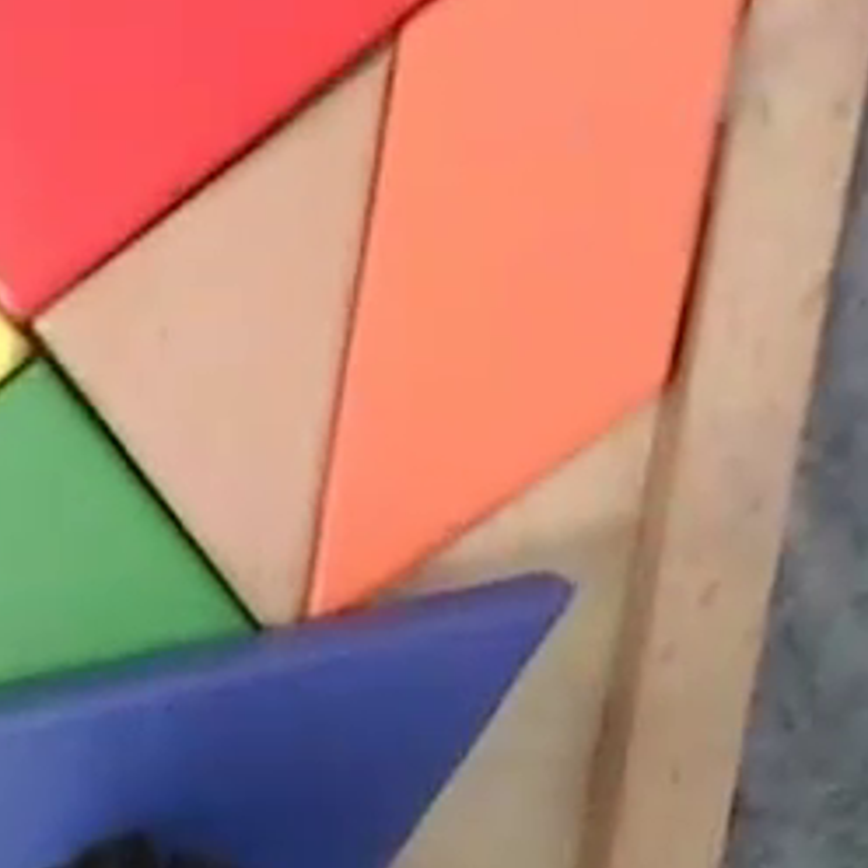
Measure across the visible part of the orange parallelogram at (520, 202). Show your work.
Real span ~ 2.6 cm
Edges: (375, 174), (697, 237)
Span in the image = sqrt((697 - 375)**2 + (237 - 174)**2) = 328 px
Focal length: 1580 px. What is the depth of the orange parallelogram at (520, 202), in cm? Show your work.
Depth = focal length * real span / span in the image = 1580 * 2.6 / 328 = 12.5 cm
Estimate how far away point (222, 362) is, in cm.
12.6
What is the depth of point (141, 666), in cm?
12.8
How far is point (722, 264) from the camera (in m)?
0.125
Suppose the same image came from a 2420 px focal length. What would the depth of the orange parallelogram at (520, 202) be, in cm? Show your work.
Depth = focal length * real span / span in the image = 2420 * 2.6 / 328 = 19.2 cm
